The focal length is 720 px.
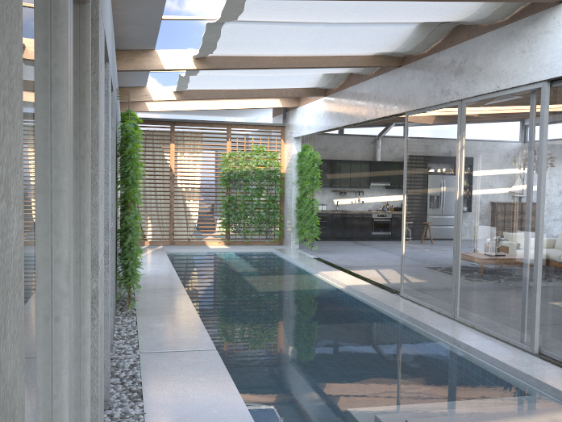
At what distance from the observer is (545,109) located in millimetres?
6928

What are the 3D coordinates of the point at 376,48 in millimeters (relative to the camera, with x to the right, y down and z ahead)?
(1289, -2183, 9584)

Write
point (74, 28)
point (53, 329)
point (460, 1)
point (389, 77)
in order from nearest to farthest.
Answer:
point (53, 329) → point (74, 28) → point (460, 1) → point (389, 77)

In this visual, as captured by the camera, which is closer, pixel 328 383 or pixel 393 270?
pixel 328 383

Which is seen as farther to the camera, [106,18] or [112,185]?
[112,185]

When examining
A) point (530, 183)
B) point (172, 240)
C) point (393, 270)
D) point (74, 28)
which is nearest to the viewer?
point (74, 28)

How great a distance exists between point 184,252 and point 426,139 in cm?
868

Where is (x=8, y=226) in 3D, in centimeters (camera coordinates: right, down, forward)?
(-27, 2, 73)

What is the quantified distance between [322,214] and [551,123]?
13150 millimetres

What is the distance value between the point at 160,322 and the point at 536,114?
476 cm

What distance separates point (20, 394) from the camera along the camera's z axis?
82 cm

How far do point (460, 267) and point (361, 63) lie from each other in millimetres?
3579

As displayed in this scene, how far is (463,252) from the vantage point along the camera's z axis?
28.3 ft

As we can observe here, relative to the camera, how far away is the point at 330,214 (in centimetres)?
2005

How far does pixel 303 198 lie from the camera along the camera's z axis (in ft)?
56.0

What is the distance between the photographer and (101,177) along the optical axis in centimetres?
362

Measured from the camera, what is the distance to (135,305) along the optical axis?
8.84 metres

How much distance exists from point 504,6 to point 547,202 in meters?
2.10

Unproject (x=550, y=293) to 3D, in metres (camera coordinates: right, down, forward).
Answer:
(2.67, 0.82, 6.93)

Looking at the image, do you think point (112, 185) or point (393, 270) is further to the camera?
point (393, 270)

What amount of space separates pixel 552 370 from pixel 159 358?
3.65 meters

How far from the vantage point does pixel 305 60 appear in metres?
10.4

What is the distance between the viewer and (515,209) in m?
7.44
